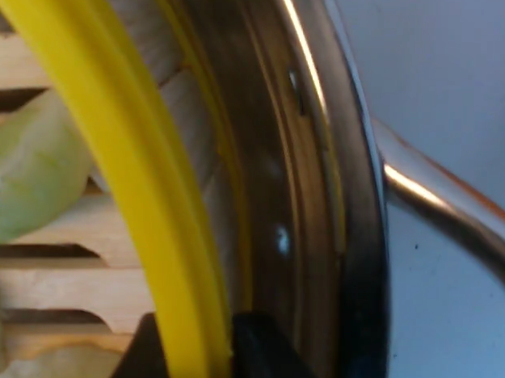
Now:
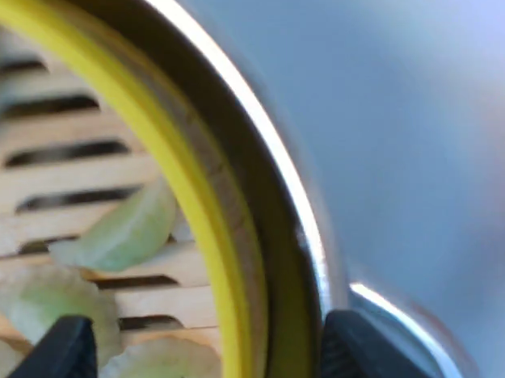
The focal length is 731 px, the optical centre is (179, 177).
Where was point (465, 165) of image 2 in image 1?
out of view
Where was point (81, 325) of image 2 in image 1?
on the gripper
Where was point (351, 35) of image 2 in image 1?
out of view
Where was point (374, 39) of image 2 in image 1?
out of view
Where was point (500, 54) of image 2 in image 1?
out of view
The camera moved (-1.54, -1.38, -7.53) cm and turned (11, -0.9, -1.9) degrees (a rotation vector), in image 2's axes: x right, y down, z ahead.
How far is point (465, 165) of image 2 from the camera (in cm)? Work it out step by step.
Match in image 1: out of view, so can't triangulate
Depth ≈ 24.1 cm
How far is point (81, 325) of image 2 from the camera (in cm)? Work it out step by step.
Match in image 1: it moves with the camera, so can't triangulate
Depth ≈ 11.1 cm
